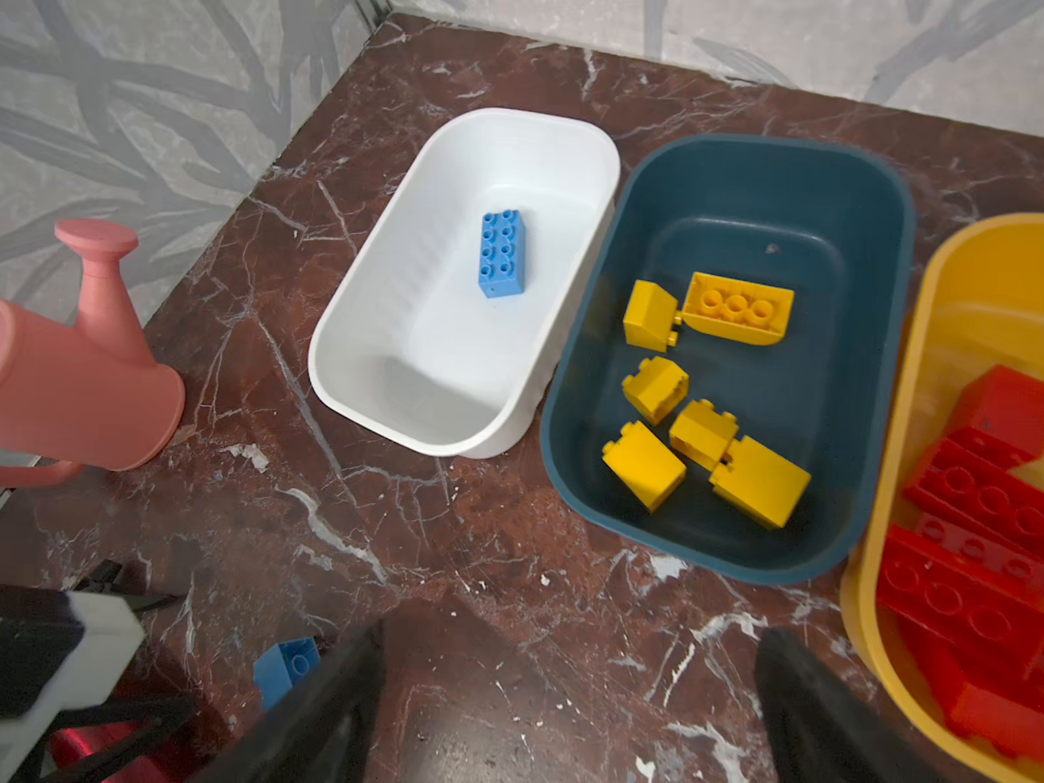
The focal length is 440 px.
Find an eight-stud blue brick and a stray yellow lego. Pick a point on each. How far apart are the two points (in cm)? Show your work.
Eight-stud blue brick: pixel (503, 259), depth ≈ 34.7 cm
Stray yellow lego: pixel (638, 458), depth ≈ 26.2 cm
Difference in the image plane ≈ 16.3 cm
Depth difference = 34.7 - 26.2 = 8.5 cm
Distance = sqrt(difference in the image plane^2 + depth difference^2) = sqrt(16.3^2 + 8.5^2) = 18.4 cm
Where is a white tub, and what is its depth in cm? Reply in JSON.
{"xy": [433, 363], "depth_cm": 35.5}
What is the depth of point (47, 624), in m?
0.153
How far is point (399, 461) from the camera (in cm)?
33.5
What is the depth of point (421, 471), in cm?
32.8
